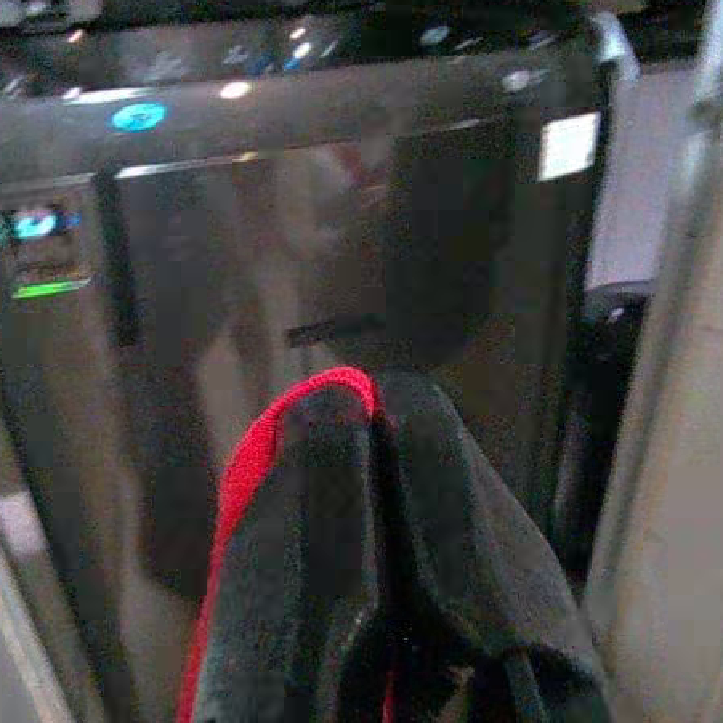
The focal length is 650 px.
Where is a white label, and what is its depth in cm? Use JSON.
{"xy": [568, 138], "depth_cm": 56.7}
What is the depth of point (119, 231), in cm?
42.2
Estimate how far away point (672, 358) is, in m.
0.675
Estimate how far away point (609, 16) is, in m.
0.578
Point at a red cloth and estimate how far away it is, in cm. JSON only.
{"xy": [250, 446], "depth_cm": 10.5}
